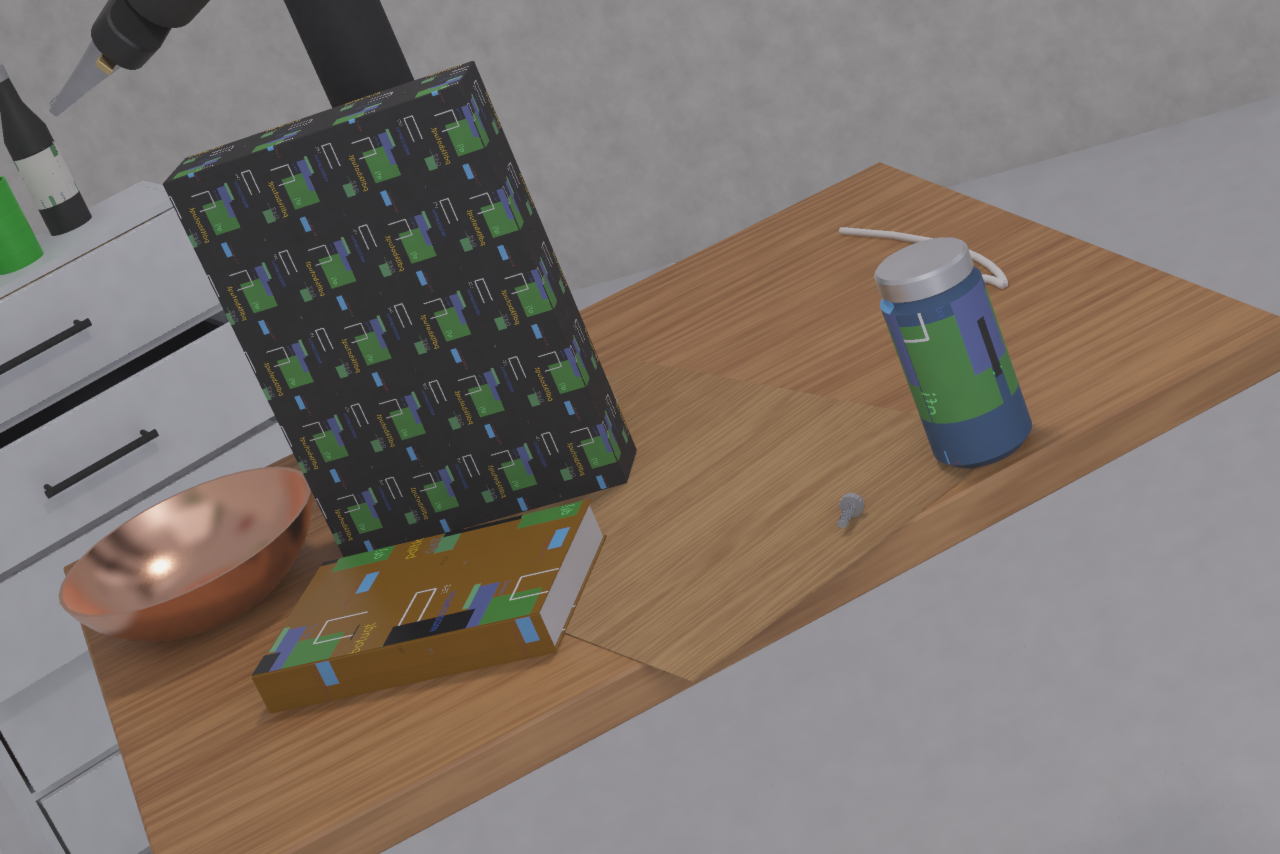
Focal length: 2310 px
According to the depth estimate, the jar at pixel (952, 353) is 1.30 m from the camera.
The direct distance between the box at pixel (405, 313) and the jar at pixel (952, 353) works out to 0.37 m.
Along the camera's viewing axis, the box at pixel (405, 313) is 1.46 m out.
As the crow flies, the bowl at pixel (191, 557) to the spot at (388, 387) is 0.24 m.
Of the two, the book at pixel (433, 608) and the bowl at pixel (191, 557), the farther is the bowl.
